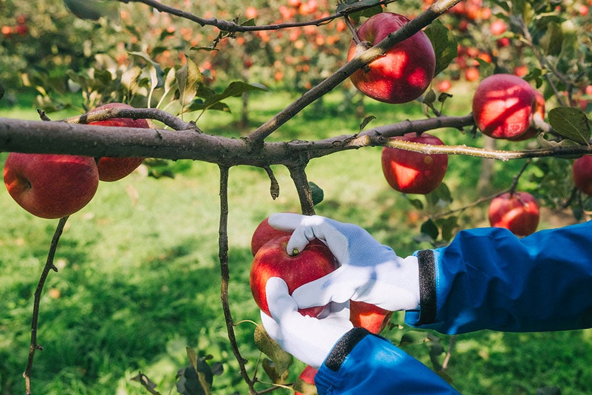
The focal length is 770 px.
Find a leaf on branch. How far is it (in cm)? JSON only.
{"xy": [225, 94], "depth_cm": 83.6}
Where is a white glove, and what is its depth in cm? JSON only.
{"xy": [356, 266], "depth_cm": 81.5}
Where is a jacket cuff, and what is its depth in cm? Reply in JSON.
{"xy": [427, 286], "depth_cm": 80.9}
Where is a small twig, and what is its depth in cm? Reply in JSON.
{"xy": [134, 115], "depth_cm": 70.4}
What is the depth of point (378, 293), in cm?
82.3
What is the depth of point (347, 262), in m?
0.81
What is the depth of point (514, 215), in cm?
113.3
